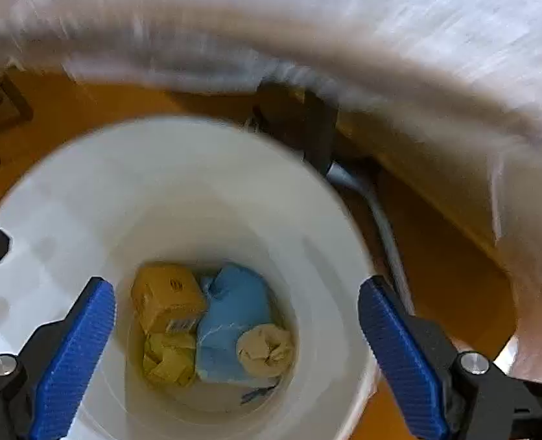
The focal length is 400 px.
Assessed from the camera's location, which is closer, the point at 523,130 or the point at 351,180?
the point at 523,130

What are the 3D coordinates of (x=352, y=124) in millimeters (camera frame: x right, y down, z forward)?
(163, -187, 767)

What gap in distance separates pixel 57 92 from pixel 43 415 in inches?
61.69

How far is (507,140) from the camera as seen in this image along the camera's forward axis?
0.317ft

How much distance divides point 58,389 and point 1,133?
1.540 meters

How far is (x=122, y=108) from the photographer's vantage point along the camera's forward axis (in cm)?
128.4

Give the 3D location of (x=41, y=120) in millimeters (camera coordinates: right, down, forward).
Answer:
(-844, -354, 1262)

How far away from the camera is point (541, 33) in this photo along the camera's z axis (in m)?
0.103

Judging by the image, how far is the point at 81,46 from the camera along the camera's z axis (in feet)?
0.402

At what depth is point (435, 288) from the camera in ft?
2.999

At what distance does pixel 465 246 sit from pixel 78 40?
101.3 centimetres

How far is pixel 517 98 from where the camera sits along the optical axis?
0.093m

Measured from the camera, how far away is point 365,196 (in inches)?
34.46

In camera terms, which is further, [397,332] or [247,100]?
[247,100]

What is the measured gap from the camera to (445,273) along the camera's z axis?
925 mm

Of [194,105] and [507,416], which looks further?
[194,105]

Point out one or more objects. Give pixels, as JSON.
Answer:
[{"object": "beige crumpled ball", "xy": [267, 349]}]
